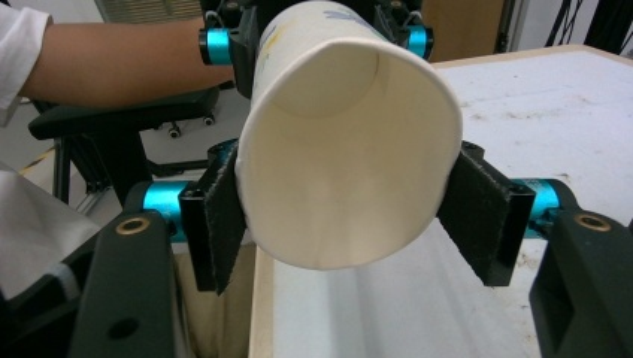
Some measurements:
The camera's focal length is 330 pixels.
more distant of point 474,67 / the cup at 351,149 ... point 474,67
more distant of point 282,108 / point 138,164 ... point 138,164
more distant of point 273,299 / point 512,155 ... point 512,155
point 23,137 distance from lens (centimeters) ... 186.1
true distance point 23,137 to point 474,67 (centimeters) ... 236.3
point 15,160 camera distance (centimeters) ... 163.4
